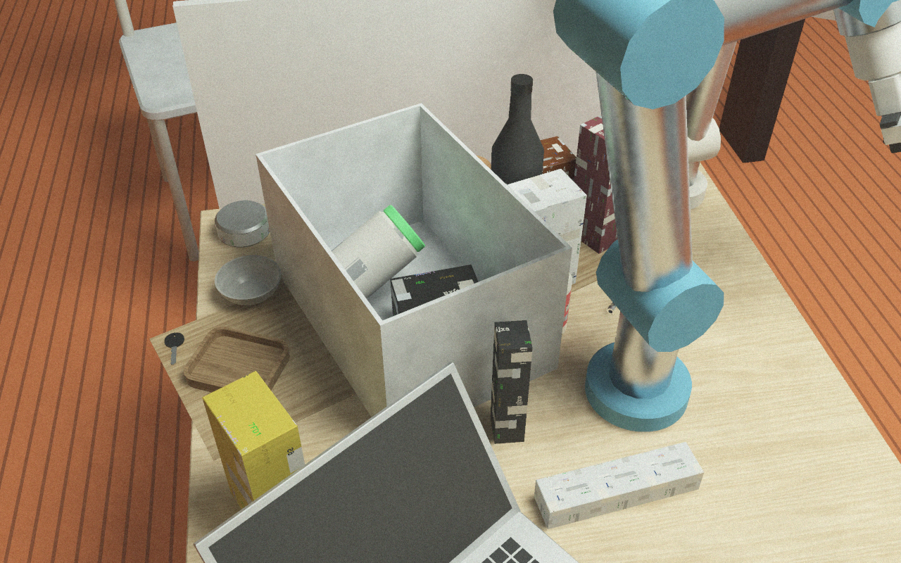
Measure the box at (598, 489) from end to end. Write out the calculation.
True span ≈ 20.1 cm
Endpoints: (538, 505), (697, 463)
Apparent span = √((697 - 538)² + (505 - 463)²) = 164 px
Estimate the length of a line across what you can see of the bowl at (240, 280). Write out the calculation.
True span ≈ 9.5 cm
Endpoints: (215, 280), (279, 280)
Apparent span = 279 - 215 = 64 px
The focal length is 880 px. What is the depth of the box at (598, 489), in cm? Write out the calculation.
Distance = focal length × true span / apparent span = 880 × 20.1 / 164 = 107.9 cm
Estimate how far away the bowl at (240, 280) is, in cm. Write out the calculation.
Distance = focal length × true span / apparent span = 880 × 9.5 / 64 = 130.6 cm
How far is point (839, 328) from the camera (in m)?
2.136
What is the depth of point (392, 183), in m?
1.370
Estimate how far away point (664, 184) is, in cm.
87.7
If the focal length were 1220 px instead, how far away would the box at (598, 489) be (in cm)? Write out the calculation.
Distance = focal length × true span / apparent span = 1220 × 20.1 / 164 = 149.5 cm
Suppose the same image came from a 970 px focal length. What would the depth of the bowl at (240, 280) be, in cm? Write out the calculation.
Distance = focal length × true span / apparent span = 970 × 9.5 / 64 = 144.0 cm
